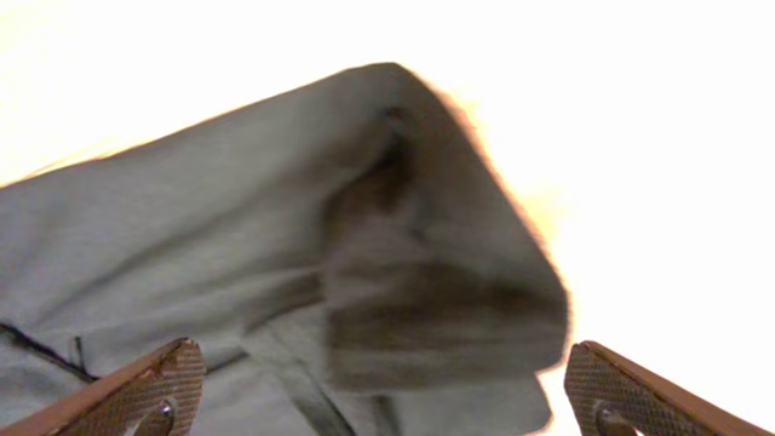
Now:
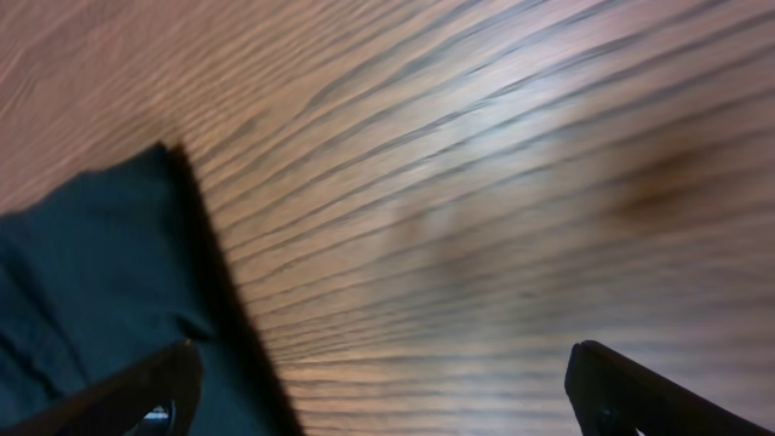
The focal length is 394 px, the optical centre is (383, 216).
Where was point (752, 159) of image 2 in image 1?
out of view
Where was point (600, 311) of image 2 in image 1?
out of view
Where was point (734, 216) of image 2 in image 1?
out of view
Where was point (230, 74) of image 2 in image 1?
out of view
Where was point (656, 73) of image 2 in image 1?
out of view
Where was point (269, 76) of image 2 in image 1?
out of view
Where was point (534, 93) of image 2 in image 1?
out of view
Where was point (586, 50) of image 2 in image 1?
out of view
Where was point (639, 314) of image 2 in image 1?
out of view
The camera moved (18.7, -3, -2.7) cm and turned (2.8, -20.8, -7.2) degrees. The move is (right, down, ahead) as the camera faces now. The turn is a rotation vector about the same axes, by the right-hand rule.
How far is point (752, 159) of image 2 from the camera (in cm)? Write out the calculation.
In image 1: out of view, so can't triangulate
Depth by eye ~ 11.1 cm
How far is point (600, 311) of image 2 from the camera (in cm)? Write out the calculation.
In image 1: out of view, so can't triangulate
Depth by eye ~ 13.6 cm
